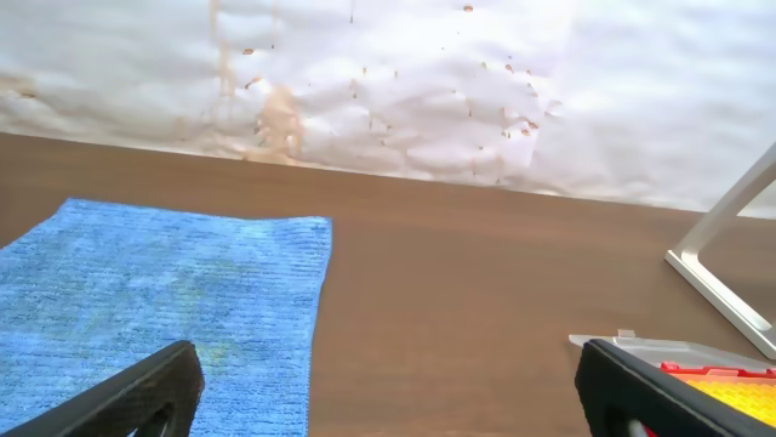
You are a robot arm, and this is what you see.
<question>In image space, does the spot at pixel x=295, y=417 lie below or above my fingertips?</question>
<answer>In the photo, the spot at pixel x=295, y=417 is below the fingertips.</answer>
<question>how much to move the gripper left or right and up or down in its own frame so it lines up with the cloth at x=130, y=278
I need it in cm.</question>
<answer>Move the gripper 23.9 centimetres left and 12.9 centimetres down.</answer>
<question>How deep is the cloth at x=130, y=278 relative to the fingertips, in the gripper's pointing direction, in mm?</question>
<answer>204 millimetres.</answer>
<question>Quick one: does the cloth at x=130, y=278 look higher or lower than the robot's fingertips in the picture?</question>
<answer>The cloth at x=130, y=278 is higher in the picture.</answer>
